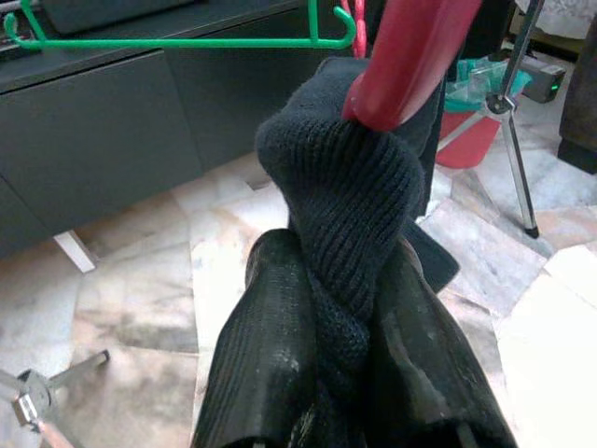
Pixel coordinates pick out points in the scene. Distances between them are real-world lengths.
The distance from the point at 521,49 to the point at 347,420 is 96.5 cm.
Along the camera's viewing axis, the point at 276,325 is 5.7 cm out.
Depth comparison of the point at 128,421 and the point at 347,420: the farther is the point at 128,421.
Straight-line distance, the point at 386,148 to the point at 511,147: 101.4 cm.
The point at 511,147 is at a depth of 92.9 cm.
In camera coordinates, the point at 386,148 has a depth of 6.4 cm.
Measured from the camera, the point at 521,49 is 81.1 cm away.
